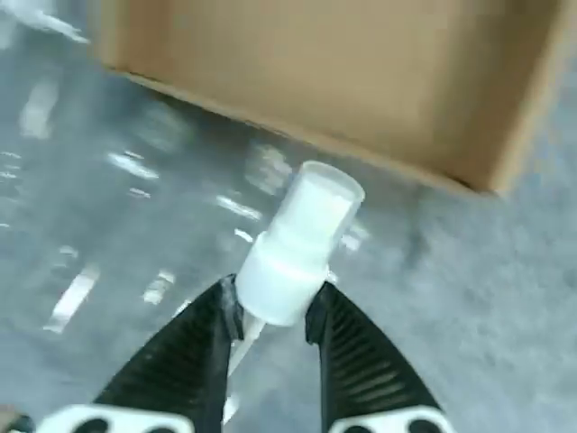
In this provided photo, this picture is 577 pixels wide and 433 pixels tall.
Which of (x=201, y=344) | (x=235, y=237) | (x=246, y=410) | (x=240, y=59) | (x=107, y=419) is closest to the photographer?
(x=107, y=419)

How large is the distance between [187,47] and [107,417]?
155 mm

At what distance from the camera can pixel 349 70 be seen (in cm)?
17.9

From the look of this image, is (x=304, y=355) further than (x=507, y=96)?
Yes

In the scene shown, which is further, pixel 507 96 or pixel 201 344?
pixel 507 96

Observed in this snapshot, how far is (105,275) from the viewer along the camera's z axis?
210 mm

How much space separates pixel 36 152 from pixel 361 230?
0.162 m

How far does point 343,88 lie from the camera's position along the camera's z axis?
0.181 m

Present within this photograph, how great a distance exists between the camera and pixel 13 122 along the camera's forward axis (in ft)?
0.642

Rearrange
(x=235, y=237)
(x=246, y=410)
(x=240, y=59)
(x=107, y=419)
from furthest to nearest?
(x=246, y=410), (x=235, y=237), (x=240, y=59), (x=107, y=419)

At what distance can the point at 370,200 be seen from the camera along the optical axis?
19.3 cm

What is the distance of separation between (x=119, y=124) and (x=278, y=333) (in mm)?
129

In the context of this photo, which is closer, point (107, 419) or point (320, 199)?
point (107, 419)

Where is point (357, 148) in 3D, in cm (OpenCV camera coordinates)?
(2.4, -2.8, 16.7)

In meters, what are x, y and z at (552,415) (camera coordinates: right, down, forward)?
(0.133, 0.104, 0.212)

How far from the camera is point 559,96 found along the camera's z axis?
17.7cm

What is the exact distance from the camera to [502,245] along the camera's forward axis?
0.193 meters

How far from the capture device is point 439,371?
0.691 feet

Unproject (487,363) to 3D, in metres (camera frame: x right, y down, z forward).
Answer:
(0.096, 0.075, 0.208)

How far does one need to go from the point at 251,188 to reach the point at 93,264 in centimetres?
9.2

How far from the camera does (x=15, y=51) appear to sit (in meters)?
0.186

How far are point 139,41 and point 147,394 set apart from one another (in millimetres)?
140

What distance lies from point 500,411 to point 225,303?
0.179m
